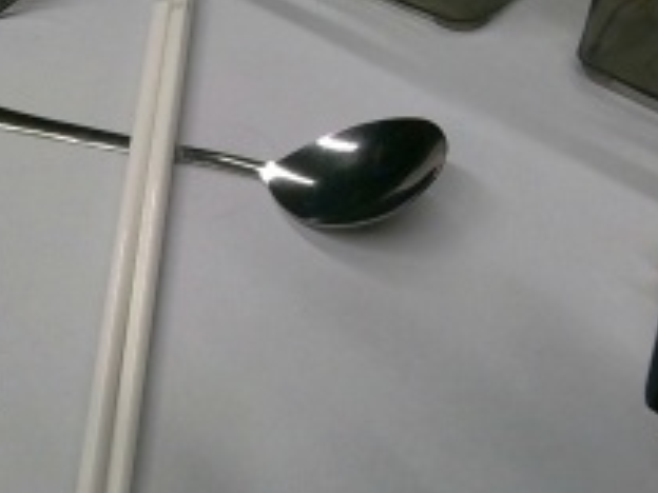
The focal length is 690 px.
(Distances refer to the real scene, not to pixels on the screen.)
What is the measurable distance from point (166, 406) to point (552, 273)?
3.71 inches

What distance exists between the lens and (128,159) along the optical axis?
7.99 inches

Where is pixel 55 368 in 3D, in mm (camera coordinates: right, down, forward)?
(-65, 29, 158)

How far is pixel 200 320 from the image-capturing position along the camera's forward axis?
0.165 m

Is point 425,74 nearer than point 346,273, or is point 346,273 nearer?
point 346,273

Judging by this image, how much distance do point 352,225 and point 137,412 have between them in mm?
67

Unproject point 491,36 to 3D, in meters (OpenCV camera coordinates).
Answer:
(0.052, -0.069, 0.228)

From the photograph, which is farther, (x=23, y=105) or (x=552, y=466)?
(x=23, y=105)

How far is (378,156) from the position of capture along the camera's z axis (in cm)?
17.1

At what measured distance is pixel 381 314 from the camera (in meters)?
0.163

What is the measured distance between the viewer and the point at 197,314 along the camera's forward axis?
0.166 m

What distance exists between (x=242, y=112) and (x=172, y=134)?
0.023 meters

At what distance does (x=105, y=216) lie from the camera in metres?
0.188

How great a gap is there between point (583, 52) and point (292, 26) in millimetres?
95

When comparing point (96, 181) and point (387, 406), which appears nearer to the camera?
point (387, 406)

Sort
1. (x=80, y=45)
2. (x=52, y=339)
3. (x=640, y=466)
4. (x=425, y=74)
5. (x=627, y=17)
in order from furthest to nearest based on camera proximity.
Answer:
(x=80, y=45) > (x=425, y=74) > (x=627, y=17) > (x=52, y=339) > (x=640, y=466)

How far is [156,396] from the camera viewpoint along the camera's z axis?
153 mm

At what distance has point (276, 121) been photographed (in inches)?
8.19

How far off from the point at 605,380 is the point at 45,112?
181mm

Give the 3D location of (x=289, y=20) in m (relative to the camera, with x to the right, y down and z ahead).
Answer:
(-0.014, -0.081, 0.243)

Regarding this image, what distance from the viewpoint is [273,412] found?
0.489 ft

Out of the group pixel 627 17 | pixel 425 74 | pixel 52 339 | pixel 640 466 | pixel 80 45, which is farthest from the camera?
pixel 80 45

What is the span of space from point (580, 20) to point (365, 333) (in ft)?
0.452
